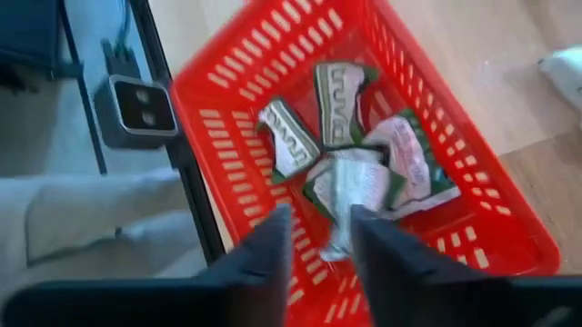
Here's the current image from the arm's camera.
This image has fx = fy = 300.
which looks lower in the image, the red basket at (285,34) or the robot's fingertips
The robot's fingertips are lower in the image.
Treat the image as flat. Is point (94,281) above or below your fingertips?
Point (94,281) appears below the fingertips in the image.
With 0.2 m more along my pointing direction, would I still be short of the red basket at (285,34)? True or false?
false
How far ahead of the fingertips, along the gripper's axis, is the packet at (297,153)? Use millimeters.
72 mm along the approach axis.
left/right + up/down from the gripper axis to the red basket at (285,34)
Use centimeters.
It's 1.6 cm left and 6.5 cm up.
